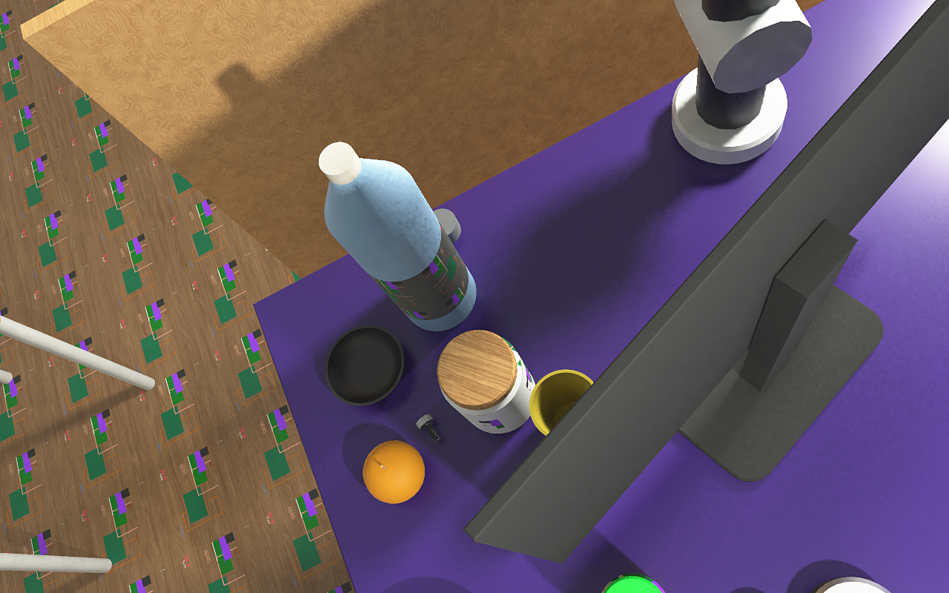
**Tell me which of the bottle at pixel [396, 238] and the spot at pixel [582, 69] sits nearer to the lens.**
the bottle at pixel [396, 238]

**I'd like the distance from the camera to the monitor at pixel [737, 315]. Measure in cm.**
51.8 centimetres

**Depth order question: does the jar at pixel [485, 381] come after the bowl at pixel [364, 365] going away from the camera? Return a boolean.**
false

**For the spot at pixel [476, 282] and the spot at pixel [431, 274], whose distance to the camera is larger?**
the spot at pixel [476, 282]

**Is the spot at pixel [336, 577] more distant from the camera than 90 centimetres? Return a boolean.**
true

